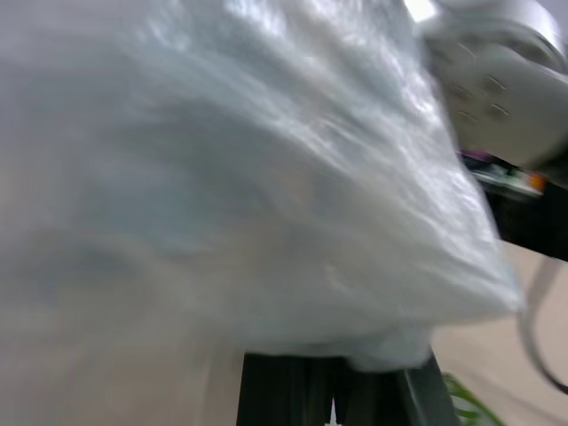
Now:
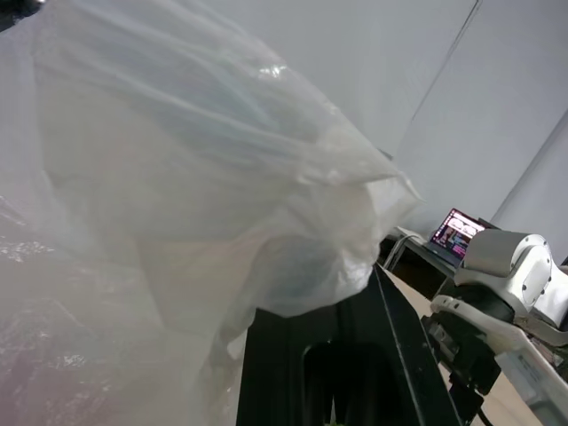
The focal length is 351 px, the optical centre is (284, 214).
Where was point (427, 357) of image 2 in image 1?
on the gripper
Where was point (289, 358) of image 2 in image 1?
on the gripper
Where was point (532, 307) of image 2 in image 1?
out of view
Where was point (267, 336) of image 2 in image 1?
on the gripper
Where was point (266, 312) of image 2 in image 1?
on the gripper
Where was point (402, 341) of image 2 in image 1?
on the gripper
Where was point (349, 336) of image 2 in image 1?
on the gripper
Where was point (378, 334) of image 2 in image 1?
on the gripper
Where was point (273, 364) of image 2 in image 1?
on the gripper
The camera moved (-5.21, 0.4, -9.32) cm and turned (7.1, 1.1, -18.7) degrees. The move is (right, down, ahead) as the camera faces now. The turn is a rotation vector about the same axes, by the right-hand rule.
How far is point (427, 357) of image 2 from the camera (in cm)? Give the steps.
In image 1: it moves with the camera, so can't triangulate
Estimated depth ~ 5.7 cm
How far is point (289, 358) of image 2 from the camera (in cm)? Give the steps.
In image 1: it moves with the camera, so can't triangulate
Estimated depth ~ 5.7 cm
